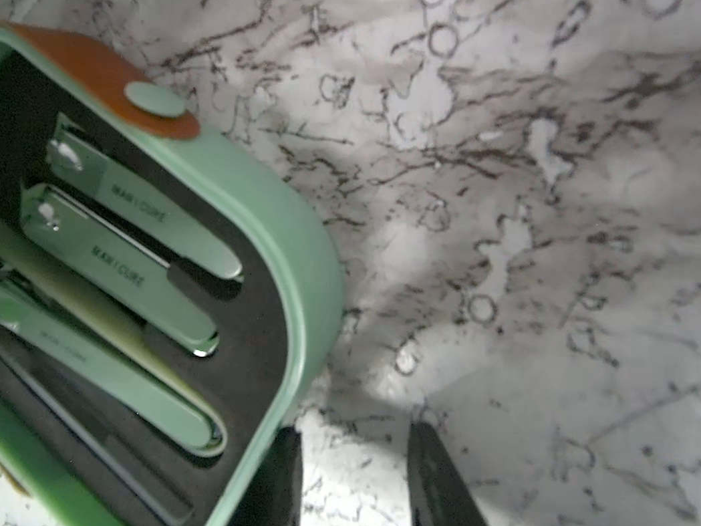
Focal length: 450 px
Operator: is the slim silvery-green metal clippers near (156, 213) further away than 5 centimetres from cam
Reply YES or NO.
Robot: YES
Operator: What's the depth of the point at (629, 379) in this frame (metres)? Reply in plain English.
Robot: The point at (629, 379) appears at a camera distance of 0.082 metres.
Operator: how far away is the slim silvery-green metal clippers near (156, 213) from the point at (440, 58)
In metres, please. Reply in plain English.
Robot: Measured point to point, the point at (440, 58) and the slim silvery-green metal clippers near (156, 213) are 0.063 metres apart.
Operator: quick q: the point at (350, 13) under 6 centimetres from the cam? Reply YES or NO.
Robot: NO
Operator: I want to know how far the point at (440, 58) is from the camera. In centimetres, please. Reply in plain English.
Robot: The z-distance from the camera to the point at (440, 58) is 7.8 centimetres.
